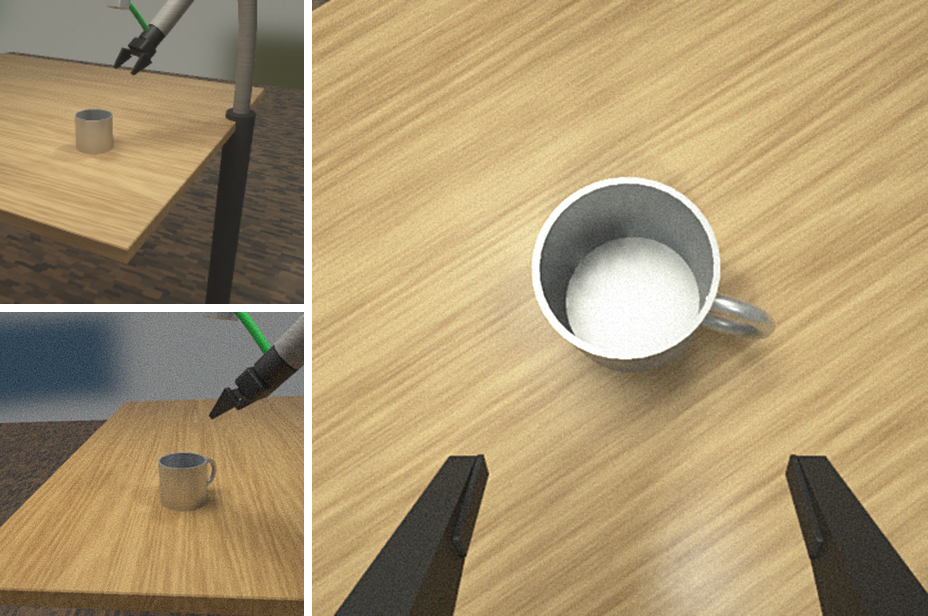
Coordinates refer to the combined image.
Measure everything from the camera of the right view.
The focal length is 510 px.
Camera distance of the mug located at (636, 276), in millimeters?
327 millimeters or so.
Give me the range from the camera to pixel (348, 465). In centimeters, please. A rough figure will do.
It's about 32 centimeters away.
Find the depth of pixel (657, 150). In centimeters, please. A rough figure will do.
I'd say 35 centimeters.
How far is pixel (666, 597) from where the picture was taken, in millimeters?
Its depth is about 292 millimeters.
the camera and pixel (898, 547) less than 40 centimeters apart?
yep
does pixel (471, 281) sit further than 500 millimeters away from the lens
nope
